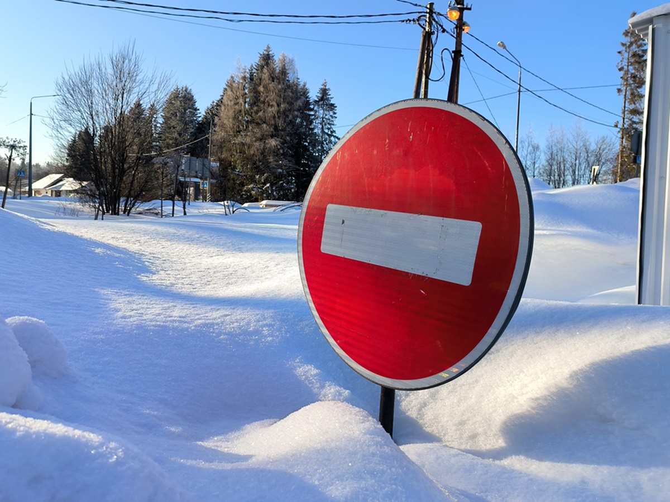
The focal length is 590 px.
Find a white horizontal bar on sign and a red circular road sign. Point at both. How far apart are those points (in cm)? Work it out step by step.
White horizontal bar on sign: at (402, 241), depth: about 143.2 cm
Red circular road sign: at (416, 241), depth: about 142.1 cm
Offset across the image: about 3.2 cm
Depth offset = 143.2 - 142.1 = 1.1 cm
Distance = sqrt(offset across the image^2 + depth offset^2) = sqrt(3.2^2 + 1.1^2) = 3.4 cm
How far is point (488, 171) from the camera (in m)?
1.384
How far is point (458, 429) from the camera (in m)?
1.523
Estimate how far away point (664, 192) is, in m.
2.032
